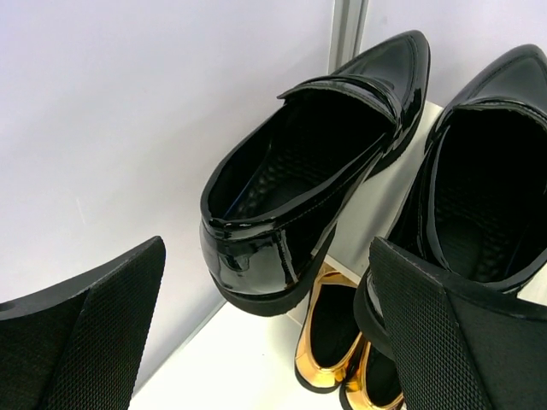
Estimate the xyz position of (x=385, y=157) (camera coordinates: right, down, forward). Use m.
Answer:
(0.090, -0.040, 0.272)

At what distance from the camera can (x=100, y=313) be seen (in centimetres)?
9.4

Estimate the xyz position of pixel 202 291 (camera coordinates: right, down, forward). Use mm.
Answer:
(-115, 137, 540)

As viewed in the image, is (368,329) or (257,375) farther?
(257,375)

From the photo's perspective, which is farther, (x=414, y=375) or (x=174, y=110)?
(x=174, y=110)

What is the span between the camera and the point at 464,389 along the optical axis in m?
0.079

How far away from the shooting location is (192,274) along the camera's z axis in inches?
19.08

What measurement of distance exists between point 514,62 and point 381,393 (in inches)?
13.56

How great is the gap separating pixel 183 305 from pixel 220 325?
0.292 ft

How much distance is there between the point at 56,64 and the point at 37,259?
15.7cm

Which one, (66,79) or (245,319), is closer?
(66,79)

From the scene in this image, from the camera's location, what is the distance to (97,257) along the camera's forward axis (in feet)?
1.055

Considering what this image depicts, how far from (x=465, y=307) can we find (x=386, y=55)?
0.849ft

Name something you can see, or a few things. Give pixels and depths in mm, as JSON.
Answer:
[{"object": "board", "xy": [372, 209], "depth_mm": 269}, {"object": "shelf", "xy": [128, 128], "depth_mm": 270}]

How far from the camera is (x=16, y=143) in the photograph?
0.700 feet

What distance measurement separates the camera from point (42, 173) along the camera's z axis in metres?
0.236

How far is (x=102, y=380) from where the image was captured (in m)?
0.095

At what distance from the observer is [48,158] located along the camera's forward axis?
0.234 m
